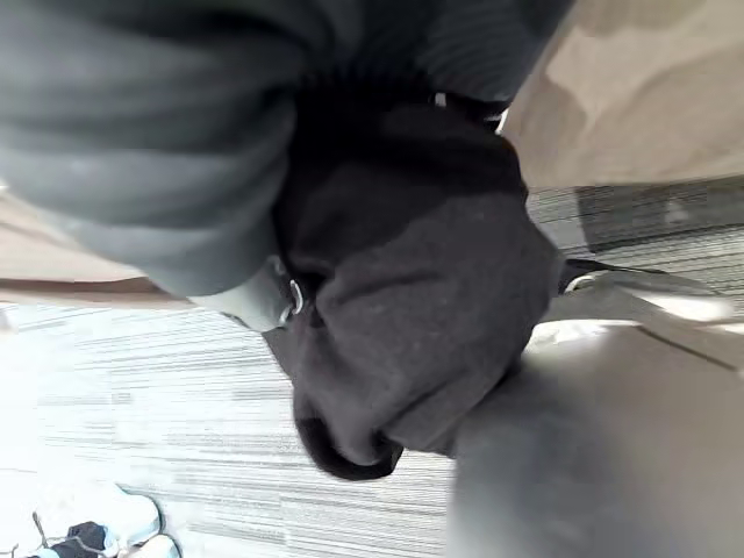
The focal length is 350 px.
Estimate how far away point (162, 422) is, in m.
0.93
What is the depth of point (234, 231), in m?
0.08
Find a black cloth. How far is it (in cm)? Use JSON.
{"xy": [422, 262], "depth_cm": 7.8}
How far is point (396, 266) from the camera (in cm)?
7.7
